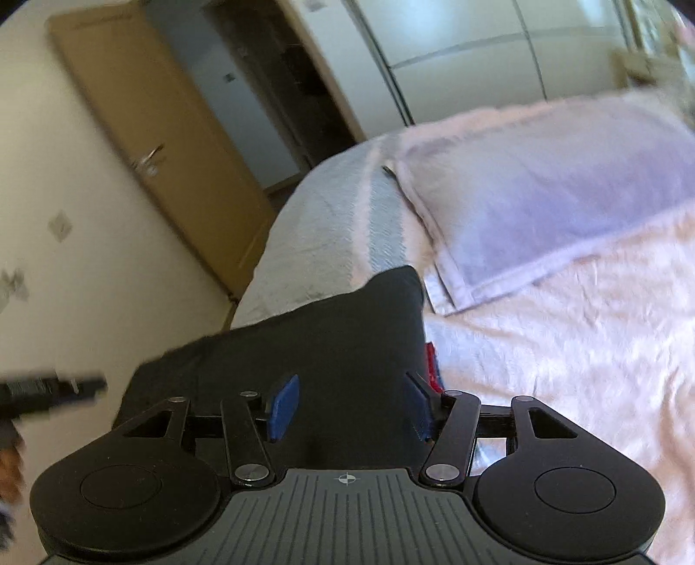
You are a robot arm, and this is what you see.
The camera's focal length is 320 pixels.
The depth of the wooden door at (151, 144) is 123.5 cm.
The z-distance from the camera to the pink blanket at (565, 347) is 30.2 cm.
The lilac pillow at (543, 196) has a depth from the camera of 36.2 cm.
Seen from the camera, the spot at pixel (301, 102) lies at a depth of 264.1 cm.
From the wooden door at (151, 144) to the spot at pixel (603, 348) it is 176.2 cm.
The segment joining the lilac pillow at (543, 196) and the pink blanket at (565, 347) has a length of 20.5 cm.
